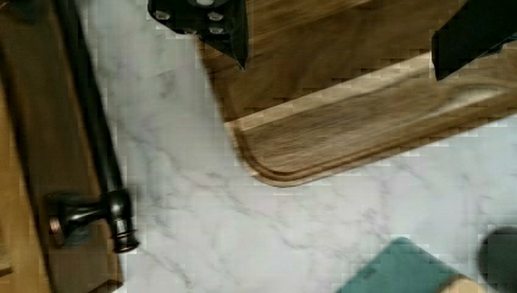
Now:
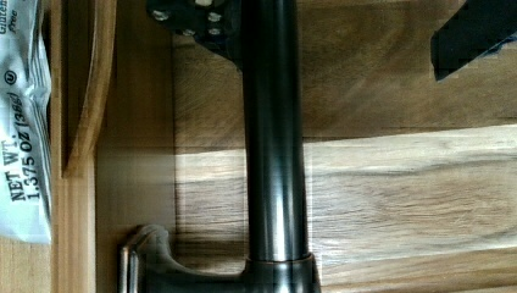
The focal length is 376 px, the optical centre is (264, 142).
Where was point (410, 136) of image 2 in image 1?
[379, 71]
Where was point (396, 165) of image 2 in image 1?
[376, 87]
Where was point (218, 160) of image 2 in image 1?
[288, 106]
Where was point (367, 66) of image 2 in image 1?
[350, 42]
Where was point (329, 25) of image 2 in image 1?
[326, 26]
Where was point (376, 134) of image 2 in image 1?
[362, 75]
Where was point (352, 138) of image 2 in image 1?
[351, 79]
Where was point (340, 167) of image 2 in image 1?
[348, 95]
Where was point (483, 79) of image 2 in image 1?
[410, 34]
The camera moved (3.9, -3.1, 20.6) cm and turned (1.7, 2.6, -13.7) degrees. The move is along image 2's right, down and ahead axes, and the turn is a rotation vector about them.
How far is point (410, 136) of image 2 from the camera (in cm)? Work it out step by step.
In image 1: (379, 71)
Lens distortion: small
With the camera's turn undone = (379, 71) rotated by (-1.7, -2.6, 13.7) degrees = (372, 110)
Disparity in x = 372 - 410 = -38 px
Pixels from centre = 372 - 264 = 108 px
Depth = (focal length · move right - pixels from centre · move ahead) / disparity = (376 · 3.9 - 108 · 20.6) / (-38) = (1466.4 - 2224.8) / (-38) = -758.4 / (-38) = 20.0 cm
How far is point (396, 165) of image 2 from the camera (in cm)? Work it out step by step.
In image 1: (376, 87)
Lens distortion: small
With the camera's turn undone = (376, 87) rotated by (-1.7, -2.6, 13.7) degrees = (366, 124)
Disparity in y = 124 - 165 = -41 px
Pixels from centre = 124 - 142 = -18 px
Depth = (focal length · move down - pixels from centre · move ahead) / disparity = (376 · (-3.1) - (-18) · 20.6) / (-41) = (-1165.6 - (-370.8)) / (-41) = -794.8 / (-41) = 19.4 cm
